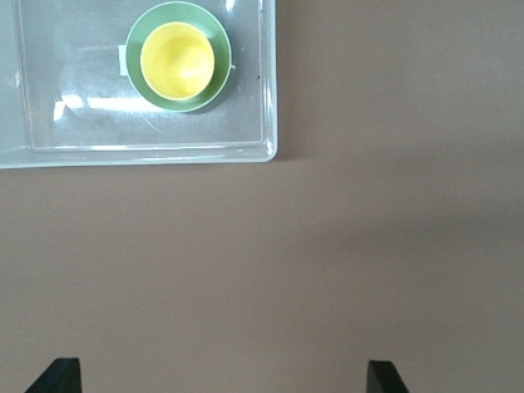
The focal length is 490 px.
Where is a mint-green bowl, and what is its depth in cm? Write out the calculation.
Location: (191, 13)
Endpoints: (178, 1), (178, 111)
Size in the image = 111 - 1 = 110 px
Actual size: about 12.1 cm
Distance = focal length * actual size / size in the image = 490 * 12.1 / 110 = 53.9 cm
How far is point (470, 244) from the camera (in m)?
0.611
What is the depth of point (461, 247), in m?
0.612
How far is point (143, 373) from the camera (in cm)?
65.4
